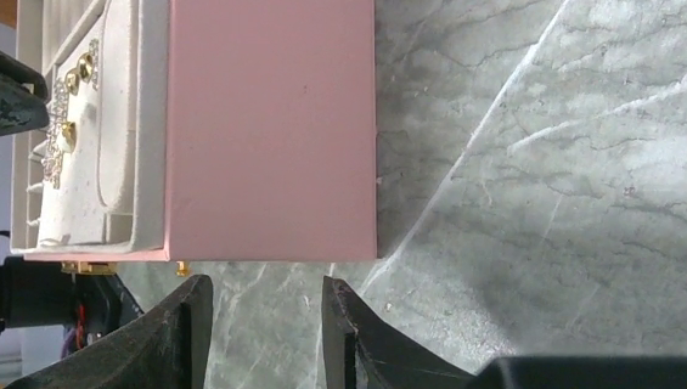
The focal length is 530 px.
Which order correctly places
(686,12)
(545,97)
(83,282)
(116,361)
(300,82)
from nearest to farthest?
(116,361), (686,12), (545,97), (300,82), (83,282)

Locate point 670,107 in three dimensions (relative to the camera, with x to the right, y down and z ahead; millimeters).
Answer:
(71, -19, 124)

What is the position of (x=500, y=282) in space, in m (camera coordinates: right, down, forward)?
(0.043, 0.025, 0.151)

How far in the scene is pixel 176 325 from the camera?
0.106 meters

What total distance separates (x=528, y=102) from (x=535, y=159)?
0.052ft

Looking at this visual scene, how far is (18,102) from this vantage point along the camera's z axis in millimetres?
189

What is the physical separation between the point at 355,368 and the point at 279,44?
0.368 feet

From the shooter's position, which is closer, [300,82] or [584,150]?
[584,150]

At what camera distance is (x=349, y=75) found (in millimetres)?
184

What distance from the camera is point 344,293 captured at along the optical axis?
0.419ft

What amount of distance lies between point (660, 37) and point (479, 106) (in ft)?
0.153

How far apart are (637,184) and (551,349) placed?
45mm

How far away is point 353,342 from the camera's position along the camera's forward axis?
9.4cm

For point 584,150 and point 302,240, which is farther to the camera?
point 302,240

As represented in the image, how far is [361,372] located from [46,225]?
0.716ft

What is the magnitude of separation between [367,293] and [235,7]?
0.343 feet

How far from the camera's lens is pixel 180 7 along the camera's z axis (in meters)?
0.143

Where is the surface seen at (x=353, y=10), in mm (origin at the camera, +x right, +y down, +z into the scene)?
(3, -64, 189)

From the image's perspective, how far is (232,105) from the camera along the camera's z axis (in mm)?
151

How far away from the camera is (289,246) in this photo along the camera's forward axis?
159 millimetres

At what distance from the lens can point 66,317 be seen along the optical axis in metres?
0.422

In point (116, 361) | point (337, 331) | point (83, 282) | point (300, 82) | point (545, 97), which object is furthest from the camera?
point (83, 282)

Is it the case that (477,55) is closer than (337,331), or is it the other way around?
(337,331)
